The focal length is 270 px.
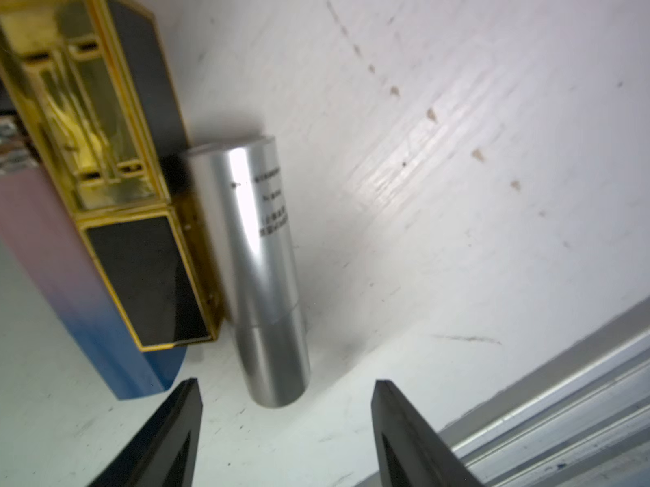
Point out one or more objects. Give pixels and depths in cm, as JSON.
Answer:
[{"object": "gold-and-black lipstick", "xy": [112, 190], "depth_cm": 5.4}, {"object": "pink-to-blue lipstick", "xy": [70, 286], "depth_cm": 6.3}, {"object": "silver lipstick", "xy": [261, 274], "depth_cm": 6.6}]

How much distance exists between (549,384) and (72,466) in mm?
227

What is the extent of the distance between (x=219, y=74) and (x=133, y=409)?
0.130m

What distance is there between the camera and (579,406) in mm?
137

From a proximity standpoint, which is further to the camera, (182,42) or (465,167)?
(465,167)

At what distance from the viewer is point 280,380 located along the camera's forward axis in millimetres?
81

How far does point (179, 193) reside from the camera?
6.0cm

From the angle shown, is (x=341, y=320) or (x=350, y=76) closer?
(x=350, y=76)

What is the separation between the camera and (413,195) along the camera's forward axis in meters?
0.086

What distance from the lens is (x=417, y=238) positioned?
9.2cm

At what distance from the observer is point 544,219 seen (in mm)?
95

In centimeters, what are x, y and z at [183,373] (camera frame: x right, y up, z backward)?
(-5.8, -5.0, -10.6)

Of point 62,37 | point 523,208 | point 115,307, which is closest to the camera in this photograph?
point 62,37

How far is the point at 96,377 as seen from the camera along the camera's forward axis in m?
0.102

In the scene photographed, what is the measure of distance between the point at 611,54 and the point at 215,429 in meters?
0.180

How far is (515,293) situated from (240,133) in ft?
0.349

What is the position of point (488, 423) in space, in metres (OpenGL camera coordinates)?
(0.075, -0.079, -0.138)

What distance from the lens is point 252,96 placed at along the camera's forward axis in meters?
0.069
